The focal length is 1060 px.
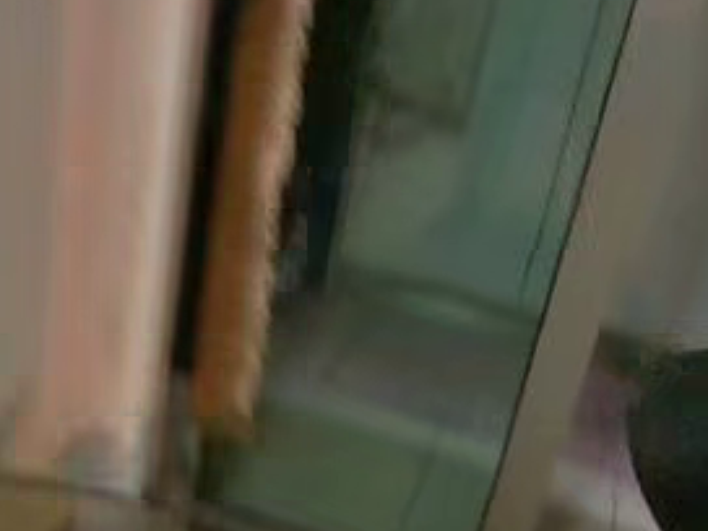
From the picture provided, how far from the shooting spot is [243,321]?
0.305m

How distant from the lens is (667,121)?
3.137 feet

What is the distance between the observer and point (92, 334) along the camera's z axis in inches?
10.30

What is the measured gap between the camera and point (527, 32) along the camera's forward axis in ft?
3.203

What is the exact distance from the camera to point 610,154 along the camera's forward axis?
96.2 cm

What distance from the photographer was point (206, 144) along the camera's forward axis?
277 mm

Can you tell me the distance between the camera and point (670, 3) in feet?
3.038

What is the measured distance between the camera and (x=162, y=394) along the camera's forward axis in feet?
0.977

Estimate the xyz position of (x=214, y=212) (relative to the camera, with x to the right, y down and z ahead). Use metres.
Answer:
(-0.039, -0.015, 0.288)

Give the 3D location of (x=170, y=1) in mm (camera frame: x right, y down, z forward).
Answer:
(-42, -59, 234)

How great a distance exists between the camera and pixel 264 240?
297 millimetres
